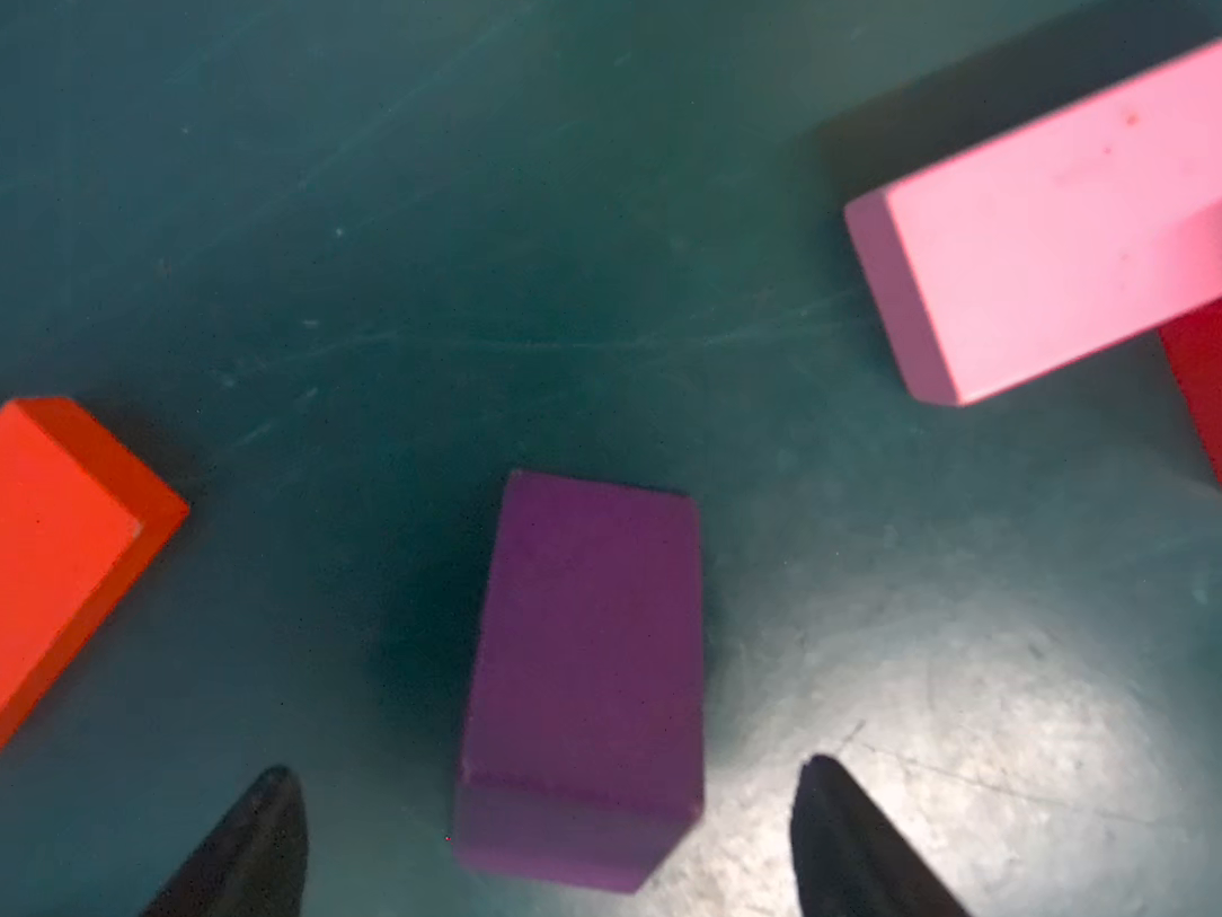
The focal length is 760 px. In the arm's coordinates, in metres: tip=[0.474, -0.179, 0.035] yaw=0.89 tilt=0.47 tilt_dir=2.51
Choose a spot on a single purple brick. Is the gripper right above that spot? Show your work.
Single purple brick: at (585, 671)
Spot straight below the gripper: (544, 781)
Offset right in the image ≈ 0.006 m
Offset up in the image ≈ 0.014 m
Image right, in the arm's axes = (cos(yaw), sin(yaw)) = (cos(0.89), sin(0.89)) = (0.629, 0.777)
Image up, in the arm's axes = (-sin(yaw), cos(yaw)) = (-0.777, 0.629)
Move = offset right × image right + offset up × image up = 0.006 × (0.629, 0.777) + 0.014 × (-0.777, 0.629) = (-0.007, 0.013) m
New position = tip + move = (0.474, -0.179) + (-0.007, 0.013) = (0.467, -0.166) m
Distance to move = √((-0.007)² + 0.013²) = 0.015 m
Lined up (within 0.02 m)? 0.015 < 0.02, so yes
